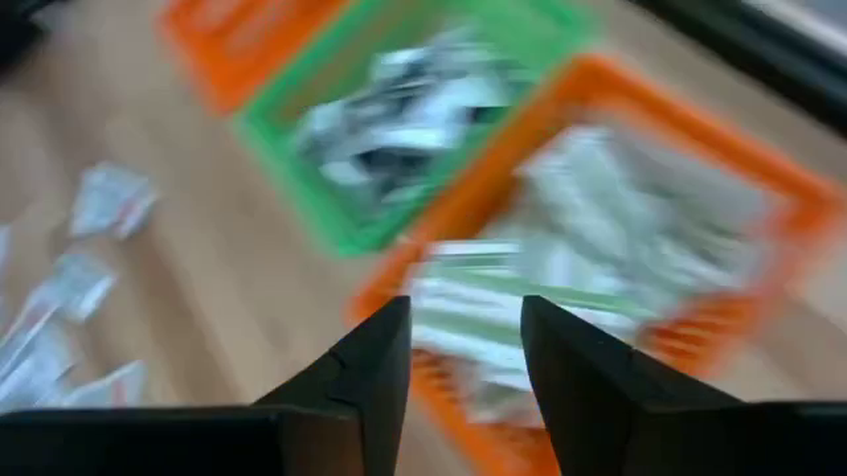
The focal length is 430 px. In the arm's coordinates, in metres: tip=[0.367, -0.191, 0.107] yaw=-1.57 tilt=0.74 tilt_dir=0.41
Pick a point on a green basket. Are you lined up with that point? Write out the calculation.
Green basket: pixel (534, 31)
Where the gripper would land, going straight down: (511, 332)
Gap right in the picture ≈ 0.017 m
Gap up in the picture ≈ 0.150 m
Picture right, in the arm's axes = (cos(yaw), sin(yaw)) = (cos(-1.57), sin(-1.57)) = (0.001, -1.000)
Picture up, in the arm's axes = (-sin(yaw), cos(yaw)) = (1.000, 0.001)
Move = gap right × picture right + gap up × picture up = 0.017 × (0.001, -1.000) + 0.150 × (1.000, 0.001) = (0.150, -0.017) m
Target = tip + move = (0.367, -0.191) + (0.150, -0.017) = (0.517, -0.208) m
Length of the move = √(0.150² + (-0.017)²) = 0.151 m
Lined up (within 0.02 m)? 0.151 ≥ 0.02, so no
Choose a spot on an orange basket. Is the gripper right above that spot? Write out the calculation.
Orange basket: pixel (690, 341)
Where the gripper would land, going straight down: (511, 332)
Gap right in the picture ≈ 0.064 m
Gap up in the picture ≈ -0.003 m
Picture right, in the arm's axes = (cos(yaw), sin(yaw)) = (cos(-1.57), sin(-1.57)) = (0.001, -1.000)
Picture up, in the arm's axes = (-sin(yaw), cos(yaw)) = (1.000, 0.001)
Move = gap right × picture right + gap up × picture up = 0.064 × (0.001, -1.000) + (-0.003) × (1.000, 0.001) = (-0.003, -0.064) m
Target = tip + move = (0.367, -0.191) + (-0.003, -0.064) = (0.364, -0.255) m
Length of the move = √((-0.003)² + (-0.064)²) = 0.064 m
Lined up (within 0.02 m)? 0.064 ≥ 0.02, so no
